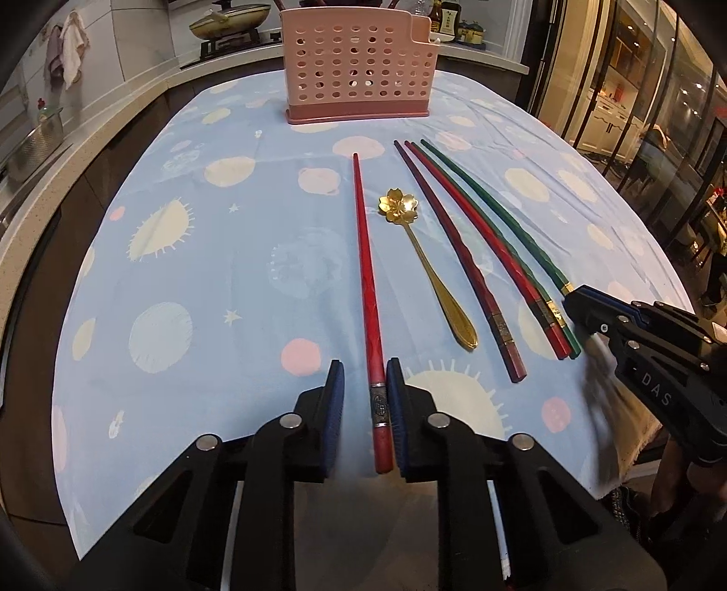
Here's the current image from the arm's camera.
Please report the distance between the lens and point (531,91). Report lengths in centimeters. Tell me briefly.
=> Depth: 79.6 centimetres.
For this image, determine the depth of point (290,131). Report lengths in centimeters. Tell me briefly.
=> I'd say 25.9 centimetres.
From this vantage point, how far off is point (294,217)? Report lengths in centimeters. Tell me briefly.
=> Close to 18.2 centimetres.
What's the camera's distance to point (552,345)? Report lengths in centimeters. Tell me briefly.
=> The depth is 13.5 centimetres.
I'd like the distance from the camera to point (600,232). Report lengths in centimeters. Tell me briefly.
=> It's roughly 20.2 centimetres from the lens.
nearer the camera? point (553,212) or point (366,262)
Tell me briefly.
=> Point (366,262), I think.
